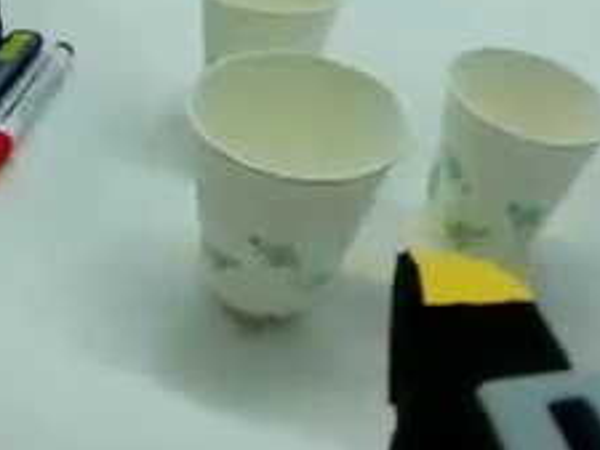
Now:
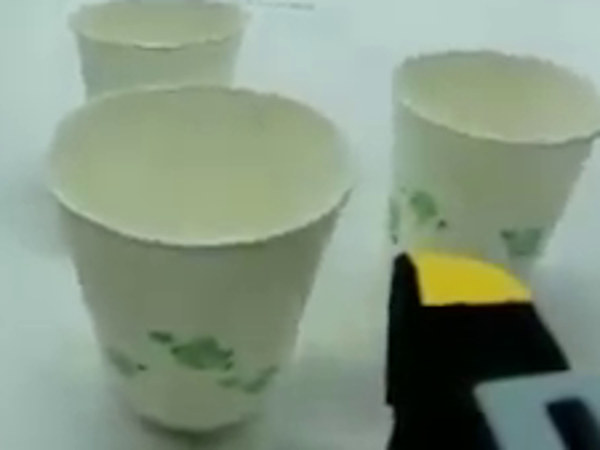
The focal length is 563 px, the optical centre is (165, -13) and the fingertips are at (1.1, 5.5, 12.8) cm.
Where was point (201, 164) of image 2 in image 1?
[294, 113]
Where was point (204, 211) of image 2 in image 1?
[291, 149]
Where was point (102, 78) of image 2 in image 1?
[220, 33]
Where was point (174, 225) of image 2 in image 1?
[267, 156]
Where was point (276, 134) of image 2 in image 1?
[355, 101]
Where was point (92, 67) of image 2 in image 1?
[211, 22]
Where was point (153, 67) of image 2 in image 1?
[264, 29]
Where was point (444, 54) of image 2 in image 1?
[492, 52]
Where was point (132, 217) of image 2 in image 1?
[236, 146]
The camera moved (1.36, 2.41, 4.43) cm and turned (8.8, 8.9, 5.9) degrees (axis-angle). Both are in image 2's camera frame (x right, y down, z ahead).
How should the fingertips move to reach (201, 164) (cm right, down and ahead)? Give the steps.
Match in image 1: (294, 113)
Lens distortion: small
With the camera's turn undone = (294, 113) rotated by (-8.8, -8.9, -5.9) degrees = (225, 193)
Shift in y = 193 - 164 = 29 px
Pixels from centre = 193 - (-13) = 206 px
Depth = (focal length · move down - pixels from centre · move ahead) / shift = (563 · 2.41 - 206 · 4.43) / 29 = (1356.83 - 912.58) / 29 = 444.25 / 29 = 15.3 cm
Right of the camera ≈ 1.0 cm
Down from the camera ≈ 5.0 cm
Offset = (right, down, depth) - fingertips = (1.0, 5.0, 15.3) - (1.1, 5.5, 12.8) = (-0.1, -0.5, 2.5) cm
Between the fingers? no
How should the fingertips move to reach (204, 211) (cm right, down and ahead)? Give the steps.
Match in image 1: (291, 149)
Lens distortion: too large to triangulate
Estimated depth ≈ 15.5 cm
Right of the camera ≈ 1.1 cm
Down from the camera ≈ 6.6 cm
Offset = (right, down, depth) - fingertips = (1.1, 6.6, 15.5) - (1.1, 5.5, 12.8) = (0.0, 1.1, 2.7) cm
Between the fingers? no
